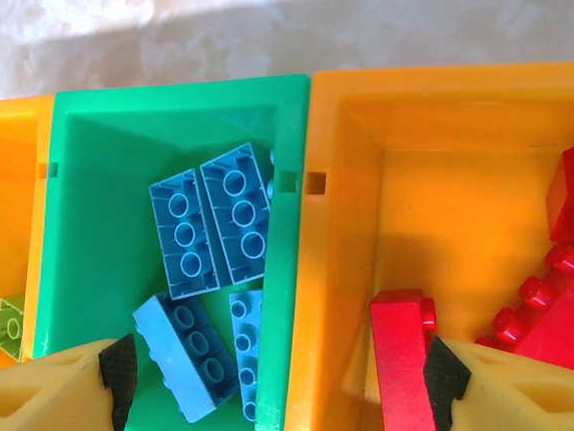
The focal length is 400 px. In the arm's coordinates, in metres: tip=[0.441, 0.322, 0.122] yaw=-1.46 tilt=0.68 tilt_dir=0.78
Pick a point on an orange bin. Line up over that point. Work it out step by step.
Orange bin: pixel (431, 162)
Spot straight below the gripper: (319, 332)
Gap right in the image ≈ 0.027 m
Gap up in the image ≈ 0.061 m
Image right, in the arm's axes = (cos(yaw), sin(yaw)) = (cos(-1.46), sin(-1.46)) = (0.111, -0.994)
Image up, in the arm's axes = (-sin(yaw), cos(yaw)) = (0.994, 0.111)
Move = gap right × image right + gap up × image up = 0.027 × (0.111, -0.994) + 0.061 × (0.994, 0.111) = (0.064, -0.020) m
Goal = tip + move = (0.441, 0.322) + (0.064, -0.020) = (0.505, 0.302) m
Distance to move = √(0.064² + (-0.020)²) = 0.067 m
Lined up to begin with (within 0.02 m)? 0.067 ≥ 0.02, so no
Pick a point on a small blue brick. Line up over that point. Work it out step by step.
Small blue brick: pixel (190, 355)
Spot straight below the gripper: (319, 332)
Gap right in the image ≈ -0.085 m
Gap up in the image ≈ -0.030 m
Image right, in the arm's axes = (cos(yaw), sin(yaw)) = (cos(-1.46), sin(-1.46)) = (0.111, -0.994)
Image up, in the arm's axes = (-sin(yaw), cos(yaw)) = (0.994, 0.111)
Move = gap right × image right + gap up × image up = -0.085 × (0.111, -0.994) + (-0.030) × (0.994, 0.111) = (-0.039, 0.081) m
Goal = tip + move = (0.441, 0.322) + (-0.039, 0.081) = (0.402, 0.403) m
Distance to move = √((-0.039)² + 0.081²) = 0.090 m
Lined up to begin with (within 0.02 m)? 0.090 ≥ 0.02, so no
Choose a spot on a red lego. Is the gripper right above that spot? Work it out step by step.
Red lego: pixel (404, 316)
Spot straight below the gripper: (319, 332)
Gap right in the image ≈ 0.018 m
Gap up in the image ≈ -0.002 m
Image right, in the arm's axes = (cos(yaw), sin(yaw)) = (cos(-1.46), sin(-1.46)) = (0.111, -0.994)
Image up, in the arm's axes = (-sin(yaw), cos(yaw)) = (0.994, 0.111)
Move = gap right × image right + gap up × image up = 0.018 × (0.111, -0.994) + (-0.002) × (0.994, 0.111) = (0.000, -0.018) m
Goal = tip + move = (0.441, 0.322) + (0.000, -0.018) = (0.441, 0.304) m
Distance to move = √(0.000² + (-0.018)²) = 0.018 m
Lined up (within 0.02 m)? 0.018 < 0.02, so yes
